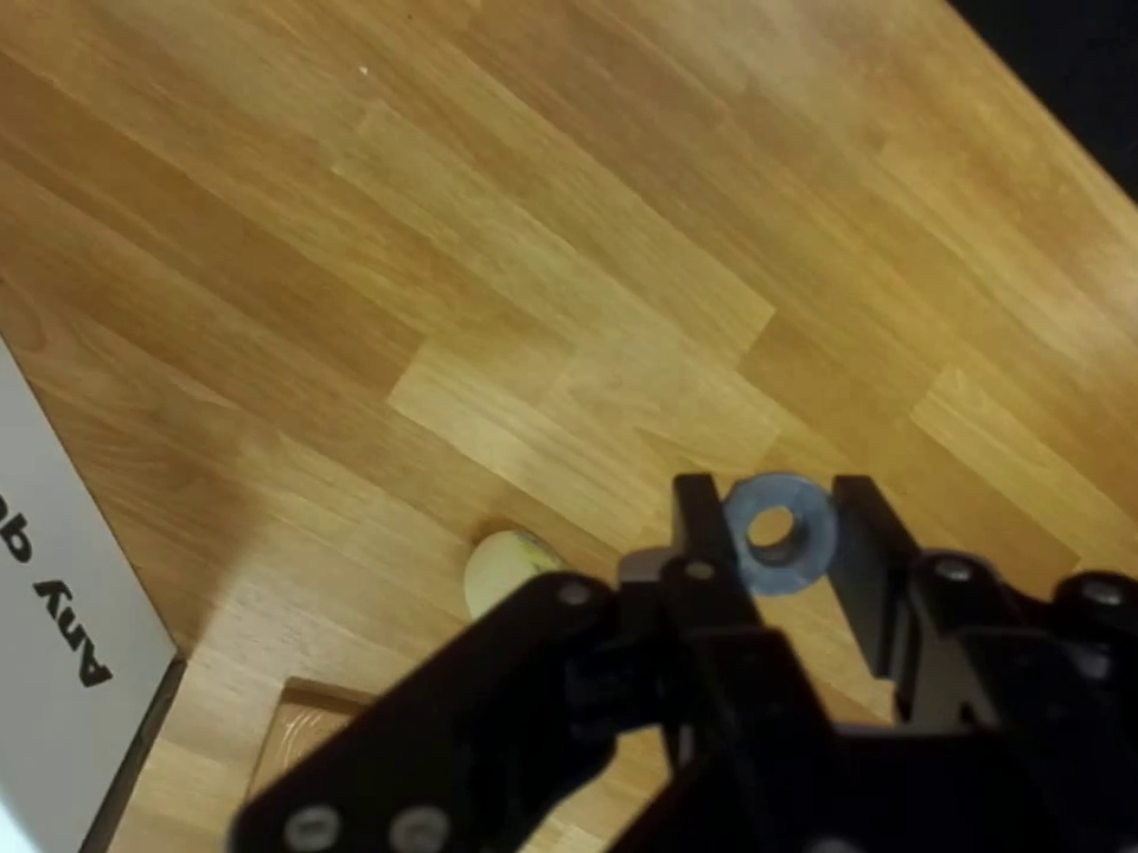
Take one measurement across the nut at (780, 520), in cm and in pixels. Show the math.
True size ≈ 2.4 cm
Endpoints: (770, 473), (797, 593)
Apparent size = sqrt((797 - 770)^2 + (593 - 473)^2) = 123 px
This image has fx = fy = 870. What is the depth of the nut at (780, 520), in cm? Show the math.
Depth = focal length * true size / apparent size = 870 * 2.4 / 123 = 17.0 cm
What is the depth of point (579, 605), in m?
0.12
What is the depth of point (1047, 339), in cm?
35.4
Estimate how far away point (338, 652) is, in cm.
31.8
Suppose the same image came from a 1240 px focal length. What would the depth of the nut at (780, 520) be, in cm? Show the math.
Depth = focal length * true size / apparent size = 1240 * 2.4 / 123 = 24.2 cm
